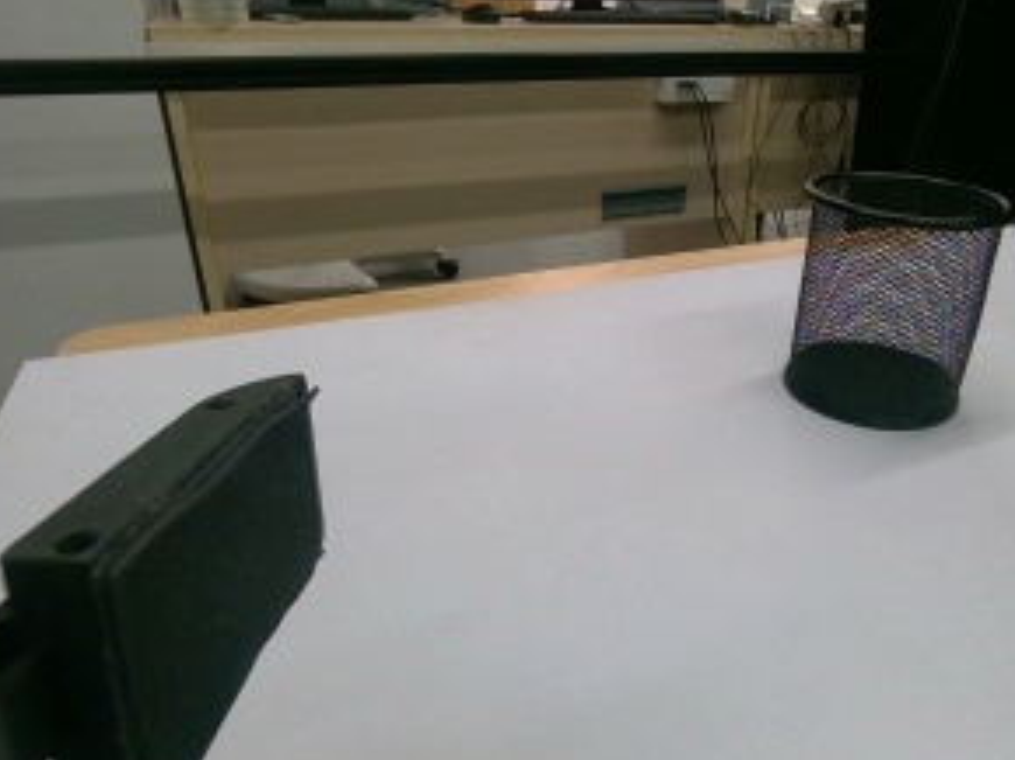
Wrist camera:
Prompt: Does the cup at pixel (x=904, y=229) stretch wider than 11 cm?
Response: No

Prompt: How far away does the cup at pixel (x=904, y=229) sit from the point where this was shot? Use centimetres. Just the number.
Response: 30.3

